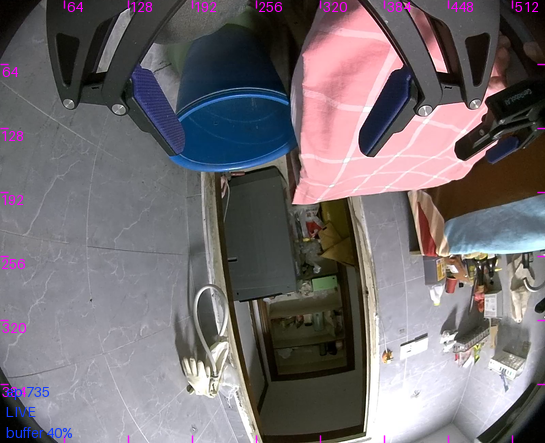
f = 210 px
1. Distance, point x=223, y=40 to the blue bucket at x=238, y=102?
around 0.21 meters
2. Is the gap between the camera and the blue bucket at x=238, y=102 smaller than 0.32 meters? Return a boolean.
false
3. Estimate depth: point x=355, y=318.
around 1.92 meters
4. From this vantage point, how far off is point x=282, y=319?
around 2.06 meters
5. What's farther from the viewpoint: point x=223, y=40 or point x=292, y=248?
point x=292, y=248
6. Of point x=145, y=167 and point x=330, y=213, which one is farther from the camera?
point x=330, y=213
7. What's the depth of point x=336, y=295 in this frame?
around 2.03 meters
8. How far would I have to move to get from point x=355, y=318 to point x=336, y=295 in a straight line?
around 0.35 meters
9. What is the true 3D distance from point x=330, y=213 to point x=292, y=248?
around 0.67 meters
